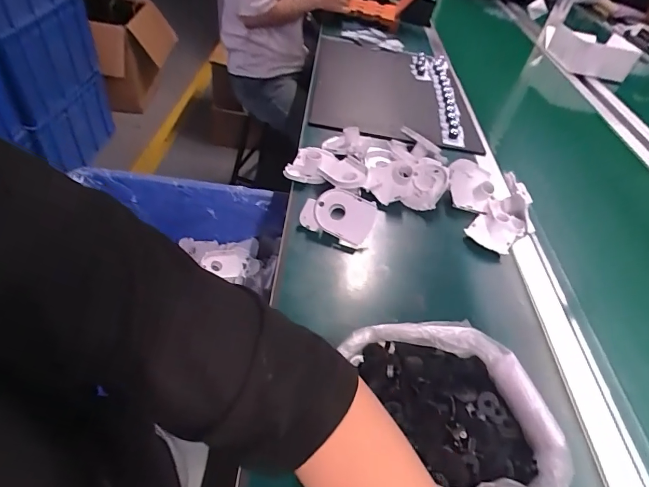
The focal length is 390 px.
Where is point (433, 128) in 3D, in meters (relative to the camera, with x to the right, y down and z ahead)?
(0.312, -0.325, 1.113)

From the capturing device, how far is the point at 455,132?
777mm

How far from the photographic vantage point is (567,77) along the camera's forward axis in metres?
1.127

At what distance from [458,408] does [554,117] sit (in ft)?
4.011

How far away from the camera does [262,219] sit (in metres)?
0.846

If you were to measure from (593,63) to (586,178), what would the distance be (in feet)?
1.171

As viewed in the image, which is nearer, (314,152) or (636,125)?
(314,152)

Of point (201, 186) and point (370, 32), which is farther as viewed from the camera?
point (370, 32)

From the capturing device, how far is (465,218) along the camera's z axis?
607mm

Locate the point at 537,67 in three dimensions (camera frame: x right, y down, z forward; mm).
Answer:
(673, -551, 1229)

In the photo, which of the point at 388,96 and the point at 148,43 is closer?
the point at 388,96

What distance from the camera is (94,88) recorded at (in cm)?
146.1

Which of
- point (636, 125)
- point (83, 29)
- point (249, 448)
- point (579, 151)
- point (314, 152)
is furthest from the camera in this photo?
point (83, 29)

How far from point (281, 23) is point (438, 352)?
1039mm

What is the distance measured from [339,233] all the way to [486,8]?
4.734ft

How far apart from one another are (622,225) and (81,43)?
6.455 ft

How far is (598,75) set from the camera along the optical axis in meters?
1.168

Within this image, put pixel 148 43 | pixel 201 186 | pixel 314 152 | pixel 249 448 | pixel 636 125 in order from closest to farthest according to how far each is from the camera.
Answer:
pixel 249 448
pixel 314 152
pixel 201 186
pixel 636 125
pixel 148 43

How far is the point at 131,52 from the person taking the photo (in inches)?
63.48

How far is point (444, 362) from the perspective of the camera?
0.362 meters

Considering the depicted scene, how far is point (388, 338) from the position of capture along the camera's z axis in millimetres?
371

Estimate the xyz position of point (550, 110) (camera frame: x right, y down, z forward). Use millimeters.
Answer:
(723, -421, 1237)

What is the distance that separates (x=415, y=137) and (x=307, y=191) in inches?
8.99
